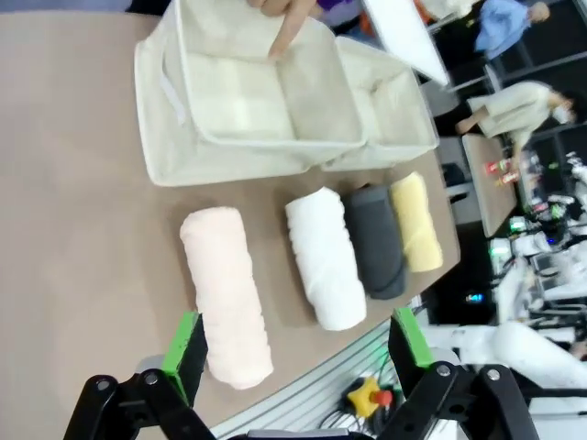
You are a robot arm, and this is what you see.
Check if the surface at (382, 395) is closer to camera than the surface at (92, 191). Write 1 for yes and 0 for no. 0
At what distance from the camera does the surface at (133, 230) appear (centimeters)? 35.9
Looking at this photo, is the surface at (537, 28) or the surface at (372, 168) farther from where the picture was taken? surface at (537, 28)
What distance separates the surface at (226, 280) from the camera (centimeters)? 35.3
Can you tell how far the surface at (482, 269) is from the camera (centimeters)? 165.3
